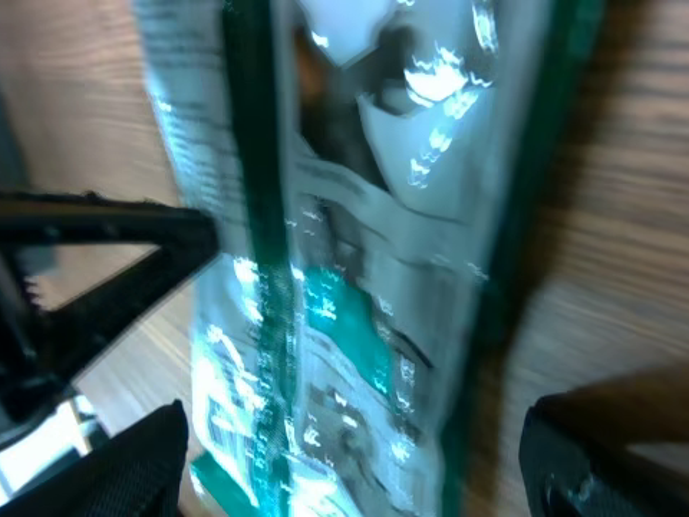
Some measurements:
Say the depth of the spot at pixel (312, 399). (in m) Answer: 0.147 meters
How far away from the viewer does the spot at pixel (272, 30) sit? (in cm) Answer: 10.5 centimeters
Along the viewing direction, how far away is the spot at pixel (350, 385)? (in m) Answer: 0.129 meters
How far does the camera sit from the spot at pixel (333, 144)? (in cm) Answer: 10.3 centimeters
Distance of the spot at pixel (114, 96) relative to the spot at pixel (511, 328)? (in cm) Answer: 19.4 centimeters
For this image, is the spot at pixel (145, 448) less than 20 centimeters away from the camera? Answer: yes
